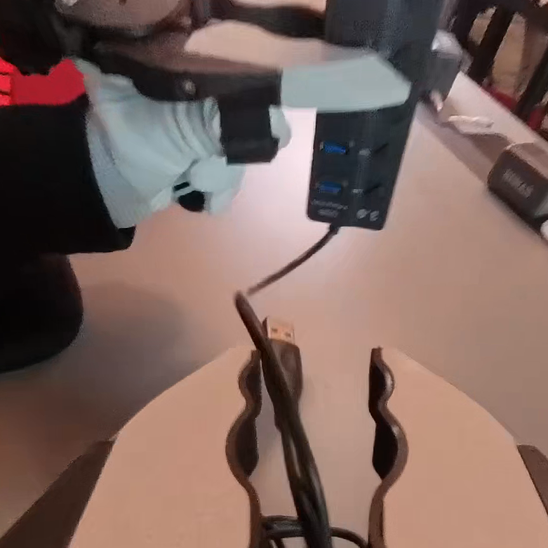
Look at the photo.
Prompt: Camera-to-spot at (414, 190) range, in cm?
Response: 54.4 cm

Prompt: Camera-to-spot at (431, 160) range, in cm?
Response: 60.4 cm

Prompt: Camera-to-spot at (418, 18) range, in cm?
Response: 22.3 cm

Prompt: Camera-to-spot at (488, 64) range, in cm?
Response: 251.9 cm

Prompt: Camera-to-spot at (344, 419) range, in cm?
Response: 30.1 cm

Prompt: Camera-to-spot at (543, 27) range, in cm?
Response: 195.6 cm

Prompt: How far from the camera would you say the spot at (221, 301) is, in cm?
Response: 36.0 cm

